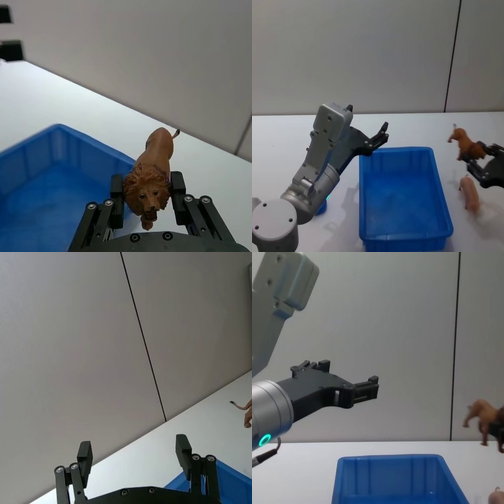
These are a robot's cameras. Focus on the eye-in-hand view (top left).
> The surface at <47, 80> is it farther from camera than the surface at <233, 66>? (Y/N)
Y.
> The surface at <243, 78> is it farther from camera than the surface at <107, 157>? (Y/N)
Y.
> The surface at <147, 5> is it farther from camera than the surface at <35, 61>? (Y/N)
N.
> Tell me the distance between the surface at <35, 61> and the surface at <47, 80>. Measure in centimetres. Leave out the unit.
14.2
